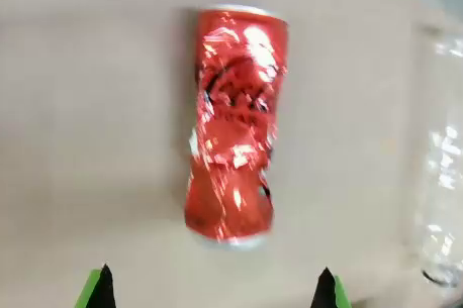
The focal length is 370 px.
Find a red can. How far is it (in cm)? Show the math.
Pixel: (235, 125)
Edge pixels: (196, 122), (275, 128)
Span in the image = √((275 − 196)² + (128 − 122)²) = 79 px
True span ≈ 4.2 cm
Depth = focal length × true span ÷ span in the image = 370 × 4.2 ÷ 79 = 19.7 cm
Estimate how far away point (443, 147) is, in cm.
29.4
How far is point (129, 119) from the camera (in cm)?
21.0
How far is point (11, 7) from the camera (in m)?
0.171
